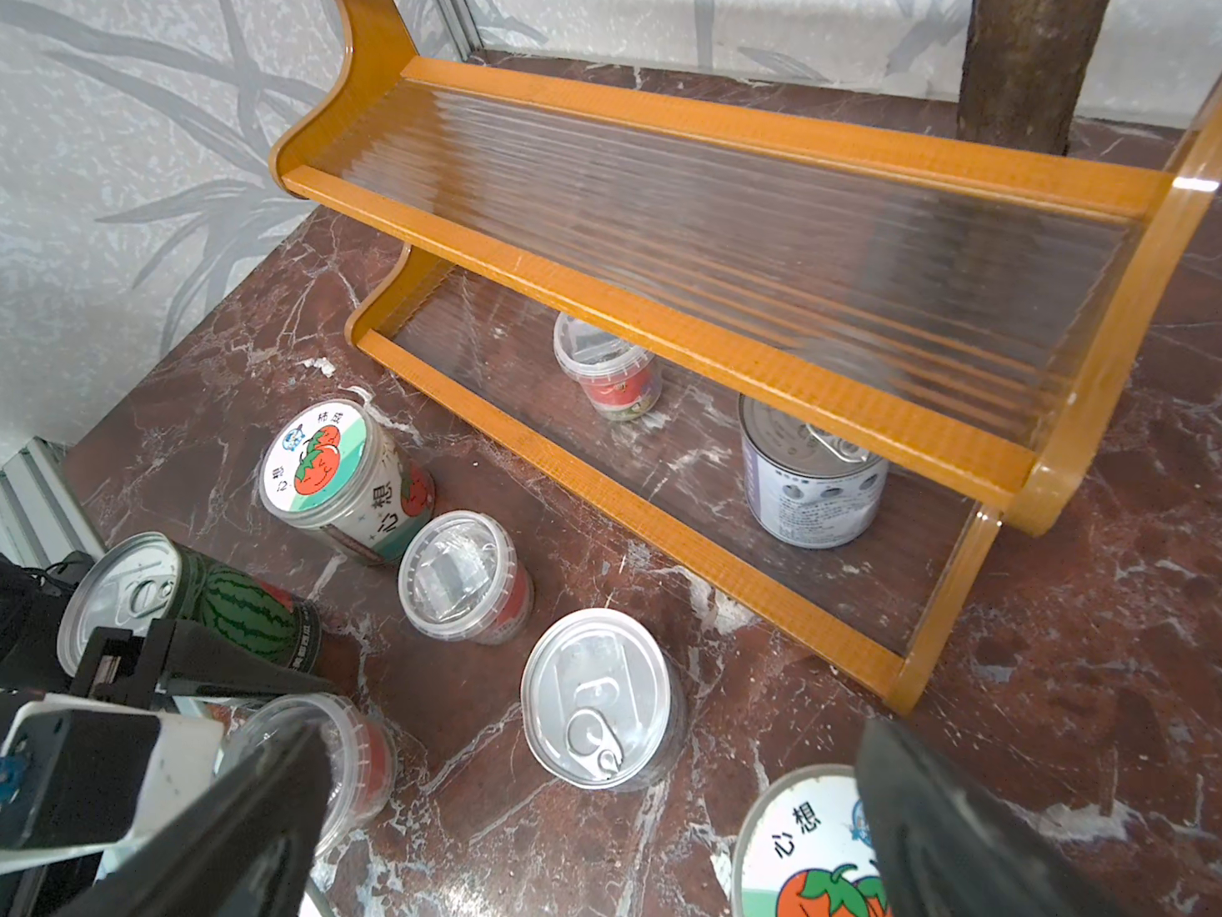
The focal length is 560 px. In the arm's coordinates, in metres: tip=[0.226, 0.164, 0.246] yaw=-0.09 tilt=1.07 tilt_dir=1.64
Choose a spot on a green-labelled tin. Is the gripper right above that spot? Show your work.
Green-labelled tin: pixel (155, 578)
Going straight down, the gripper lands at: (726, 798)
Gap right in the picture ≈ -0.291 m
Gap up in the picture ≈ 0.094 m
Picture right, in the arm's axes = (cos(yaw), sin(yaw)) = (cos(-0.09), sin(-0.09)) = (0.996, -0.090)
Picture up, in the arm's axes = (-sin(yaw), cos(yaw)) = (0.090, 0.996)
Move = gap right · picture right + gap up · picture up = -0.291 · (0.996, -0.090) + 0.094 · (0.090, 0.996) = (-0.281, 0.120) m
Target = tip + move = (0.226, 0.164) + (-0.281, 0.120) = (-0.055, 0.284) m
Distance to move = √((-0.281)² + 0.120²) = 0.306 m
Lined up (within 0.02 m)? 0.306 ≥ 0.02, so no
